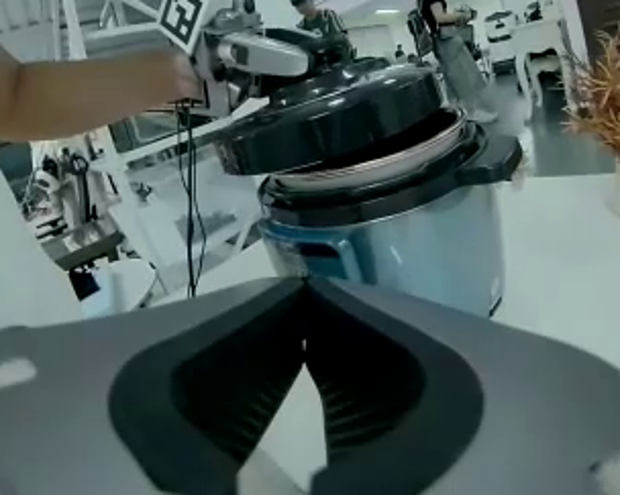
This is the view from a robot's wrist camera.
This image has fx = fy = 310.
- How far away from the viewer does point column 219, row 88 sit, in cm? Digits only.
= 30.5
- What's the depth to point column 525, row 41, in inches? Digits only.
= 66.9
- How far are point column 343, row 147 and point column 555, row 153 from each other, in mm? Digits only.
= 2045
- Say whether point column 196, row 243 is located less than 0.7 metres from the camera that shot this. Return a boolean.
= False
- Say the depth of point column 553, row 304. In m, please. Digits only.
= 0.306
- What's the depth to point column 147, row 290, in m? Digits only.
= 0.865
